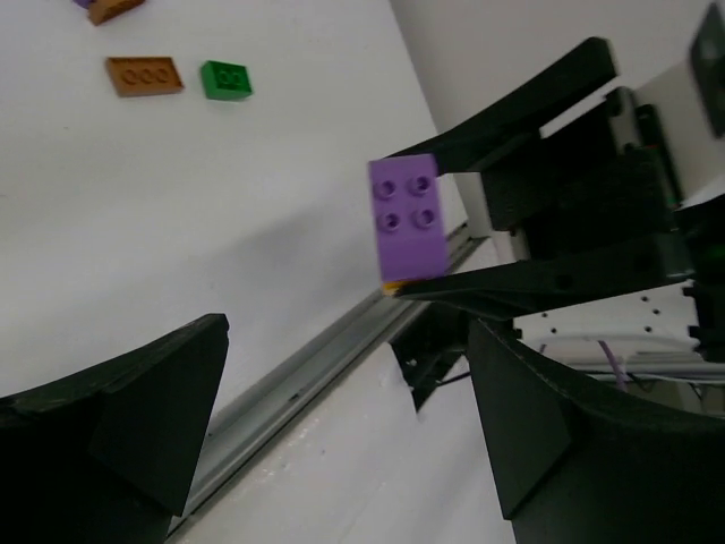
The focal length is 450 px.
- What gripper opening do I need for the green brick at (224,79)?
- roughly 1.9 inches
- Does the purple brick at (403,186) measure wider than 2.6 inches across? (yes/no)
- no
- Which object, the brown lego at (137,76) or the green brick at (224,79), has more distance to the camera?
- the green brick
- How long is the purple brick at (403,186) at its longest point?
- roughly 2.3 inches
